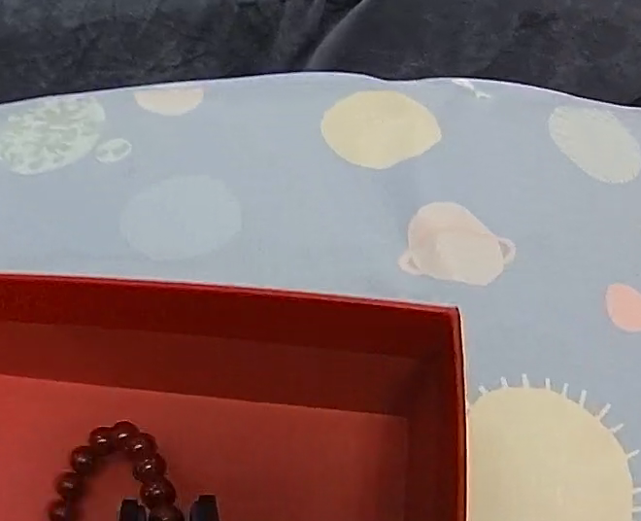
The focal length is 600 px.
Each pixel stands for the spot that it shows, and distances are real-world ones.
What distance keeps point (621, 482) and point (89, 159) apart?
220 millimetres

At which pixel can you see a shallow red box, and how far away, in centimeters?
[441,497], 11.2 centimeters

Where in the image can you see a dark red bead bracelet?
[67, 506]

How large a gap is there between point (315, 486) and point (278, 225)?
9.2 centimetres

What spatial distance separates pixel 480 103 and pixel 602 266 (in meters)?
0.09

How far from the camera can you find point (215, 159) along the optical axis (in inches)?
8.93

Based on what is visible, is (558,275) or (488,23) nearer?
(558,275)

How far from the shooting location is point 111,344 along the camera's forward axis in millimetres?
146

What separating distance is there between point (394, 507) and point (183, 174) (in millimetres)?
141

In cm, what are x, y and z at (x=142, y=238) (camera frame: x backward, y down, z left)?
(-20.2, -0.8, 6.1)

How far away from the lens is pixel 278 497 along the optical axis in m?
0.14

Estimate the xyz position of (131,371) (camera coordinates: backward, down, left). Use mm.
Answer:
(-154, 30, 50)

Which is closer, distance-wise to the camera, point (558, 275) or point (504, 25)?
point (558, 275)

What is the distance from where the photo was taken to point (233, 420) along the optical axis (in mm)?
157

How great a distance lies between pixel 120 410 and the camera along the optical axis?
0.16m

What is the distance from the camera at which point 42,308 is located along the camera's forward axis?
13.6 centimetres

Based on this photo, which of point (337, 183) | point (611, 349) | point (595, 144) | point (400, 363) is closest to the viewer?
point (400, 363)

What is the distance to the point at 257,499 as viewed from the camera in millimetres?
144

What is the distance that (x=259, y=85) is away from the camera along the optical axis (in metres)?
0.26
